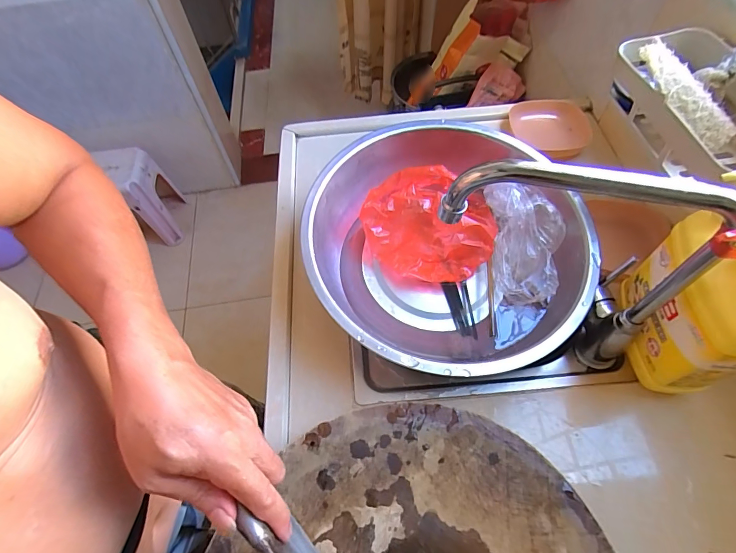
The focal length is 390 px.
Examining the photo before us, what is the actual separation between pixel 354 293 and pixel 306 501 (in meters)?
0.270

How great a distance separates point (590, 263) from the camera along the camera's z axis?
494 mm

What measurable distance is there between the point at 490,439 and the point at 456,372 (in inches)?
3.00

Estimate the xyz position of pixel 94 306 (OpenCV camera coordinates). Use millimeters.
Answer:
(-202, 22, 285)

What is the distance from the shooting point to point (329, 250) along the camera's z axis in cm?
56.7

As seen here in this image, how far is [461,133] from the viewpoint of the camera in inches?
23.75

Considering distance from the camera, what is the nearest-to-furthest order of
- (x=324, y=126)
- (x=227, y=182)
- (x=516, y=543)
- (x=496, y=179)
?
(x=496, y=179) → (x=516, y=543) → (x=324, y=126) → (x=227, y=182)

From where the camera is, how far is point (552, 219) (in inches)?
20.61

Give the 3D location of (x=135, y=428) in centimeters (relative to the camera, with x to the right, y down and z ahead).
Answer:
(-14.6, 9.5, 24.3)

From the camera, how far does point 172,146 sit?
158.7 centimetres

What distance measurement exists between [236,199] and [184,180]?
0.230 meters

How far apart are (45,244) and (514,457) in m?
0.469

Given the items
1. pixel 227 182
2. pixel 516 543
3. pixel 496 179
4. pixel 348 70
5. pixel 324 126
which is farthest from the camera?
pixel 227 182

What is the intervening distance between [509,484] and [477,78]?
39.60 inches

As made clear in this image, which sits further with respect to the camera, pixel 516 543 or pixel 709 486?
pixel 709 486

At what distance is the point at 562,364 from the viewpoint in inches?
20.45

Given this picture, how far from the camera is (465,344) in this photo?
0.524 m

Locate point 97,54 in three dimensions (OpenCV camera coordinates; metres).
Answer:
(-0.894, -0.735, 1.282)

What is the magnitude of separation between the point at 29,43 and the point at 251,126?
1.077 meters

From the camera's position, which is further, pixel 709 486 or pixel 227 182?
pixel 227 182

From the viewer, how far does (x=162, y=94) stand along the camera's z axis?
1418mm

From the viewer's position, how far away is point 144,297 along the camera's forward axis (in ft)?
0.957

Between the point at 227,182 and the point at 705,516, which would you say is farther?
the point at 227,182
